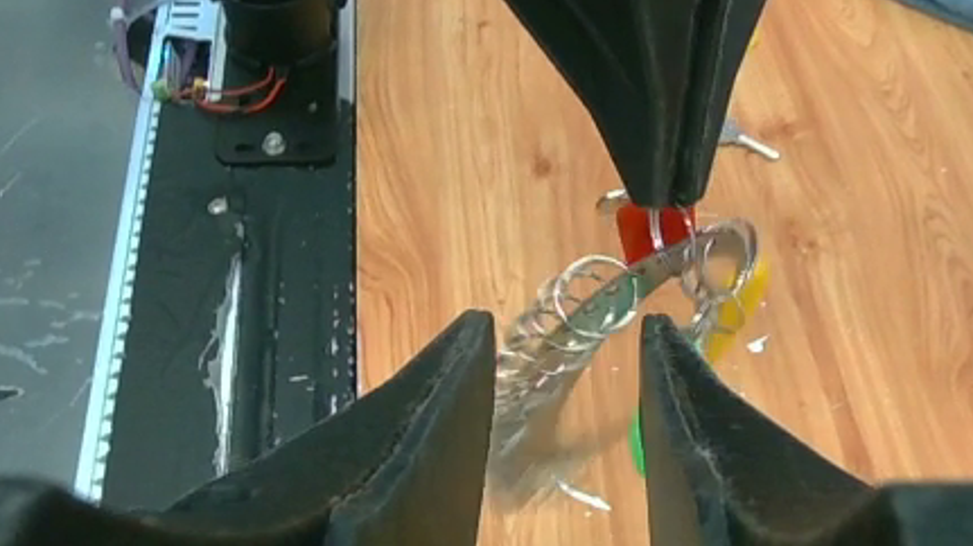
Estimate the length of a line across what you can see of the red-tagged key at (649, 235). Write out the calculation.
Physical span ≈ 1.9 cm
Edges: (619, 235), (689, 235)
Span in pixels = 689 - 619 = 70 px
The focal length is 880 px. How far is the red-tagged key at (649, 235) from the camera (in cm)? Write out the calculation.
Depth = focal length × physical span / span in pixels = 880 × 1.9 / 70 = 23.9 cm
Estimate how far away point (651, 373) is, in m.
0.12
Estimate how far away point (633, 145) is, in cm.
21.3
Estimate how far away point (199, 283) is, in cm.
48.2
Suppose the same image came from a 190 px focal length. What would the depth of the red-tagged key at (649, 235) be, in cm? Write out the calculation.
Depth = focal length × physical span / span in pixels = 190 × 1.9 / 70 = 5.2 cm
